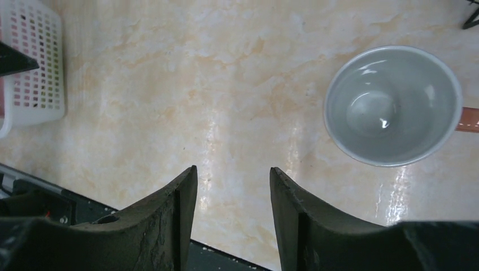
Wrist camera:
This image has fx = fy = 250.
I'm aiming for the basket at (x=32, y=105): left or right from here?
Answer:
left
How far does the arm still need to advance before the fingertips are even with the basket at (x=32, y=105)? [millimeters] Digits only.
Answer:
216
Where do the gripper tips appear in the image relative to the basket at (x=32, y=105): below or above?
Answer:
below
